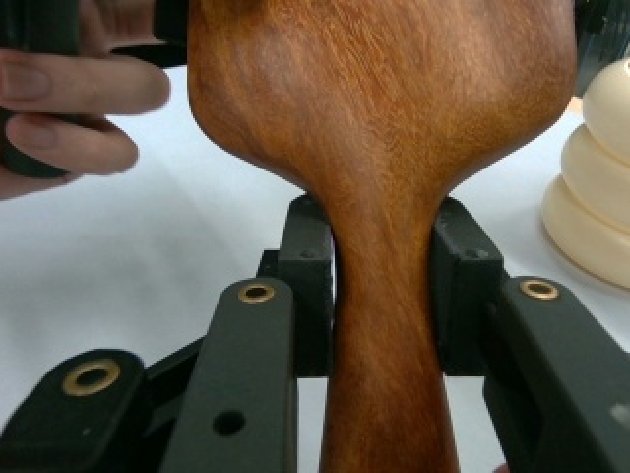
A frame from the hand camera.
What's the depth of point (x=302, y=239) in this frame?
about 8.6 cm
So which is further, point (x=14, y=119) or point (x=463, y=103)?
point (x=14, y=119)
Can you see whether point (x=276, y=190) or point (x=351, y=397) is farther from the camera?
point (x=276, y=190)
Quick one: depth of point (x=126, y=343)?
about 19.8 cm
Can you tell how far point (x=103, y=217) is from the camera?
about 27.2 cm
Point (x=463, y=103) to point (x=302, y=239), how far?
about 4.4 cm
